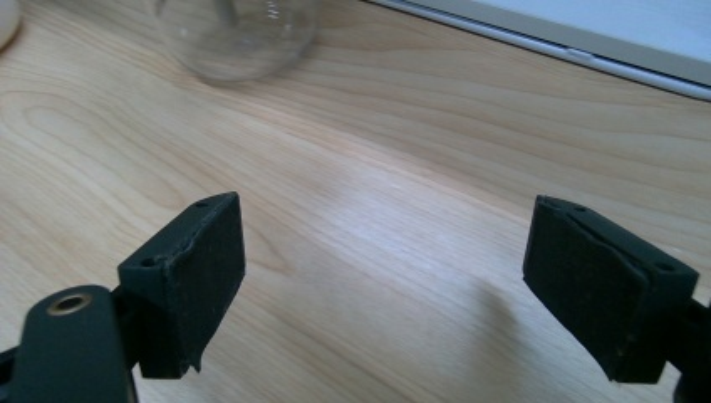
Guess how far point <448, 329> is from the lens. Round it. 11 cm
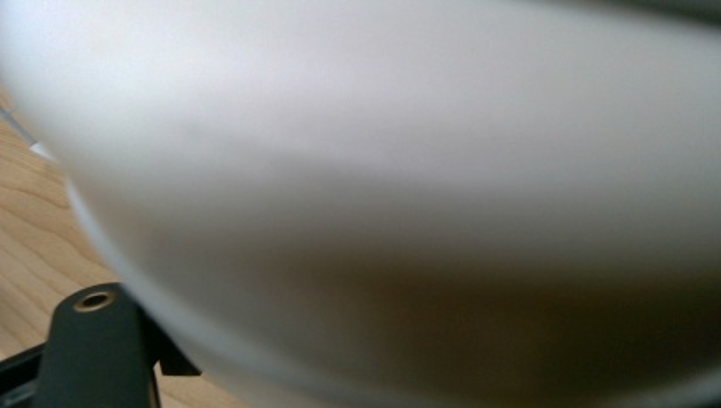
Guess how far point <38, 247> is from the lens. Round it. 20 cm
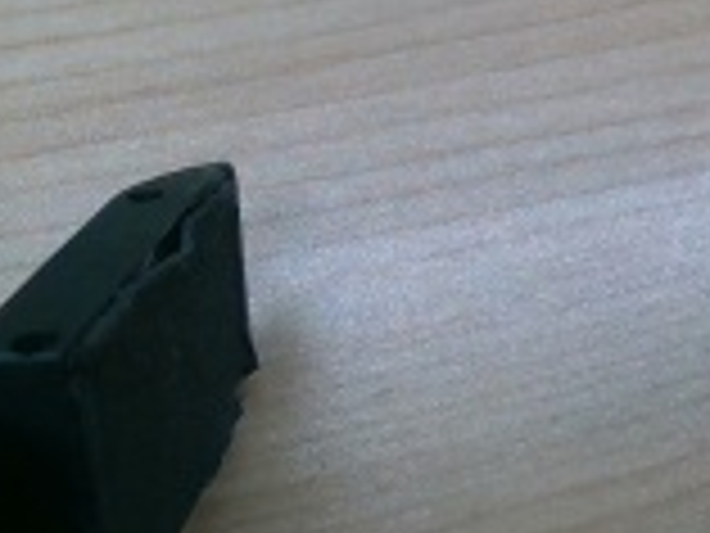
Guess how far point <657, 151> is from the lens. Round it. 11 cm
